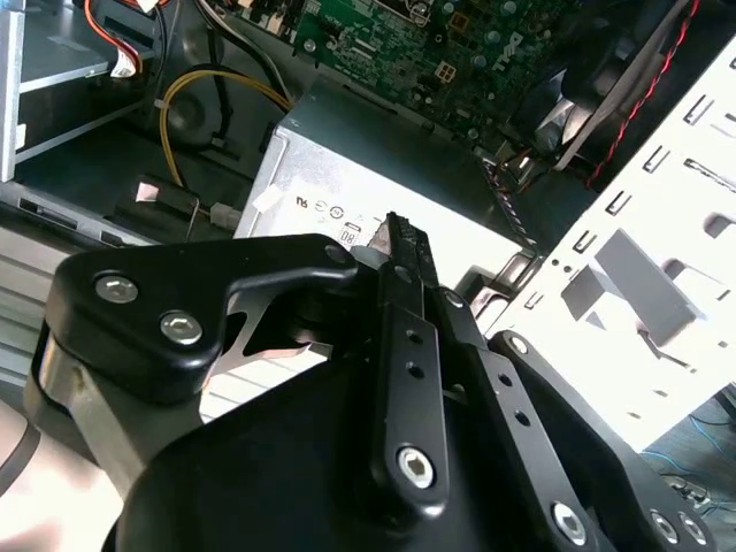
From the camera's viewpoint, the farther of the power supply near x=346, y=185 and the point at x=261, y=474 is the power supply near x=346, y=185.
From the camera's viewpoint, the farther of the point at x=620, y=460 and the point at x=652, y=408 is the point at x=652, y=408.
From the camera's viewpoint, the farther of the point at x=728, y=381 and the point at x=179, y=212 is the point at x=728, y=381.
From the camera's viewpoint, the farther of the point at x=116, y=235 and the point at x=654, y=130 is the point at x=116, y=235.
Measured point to point, the point at x=179, y=212 and the power supply near x=346, y=185 are 0.09 m apart.
Taking depth into account, the point at x=261, y=474 and the point at x=652, y=408 are 0.57 m apart.
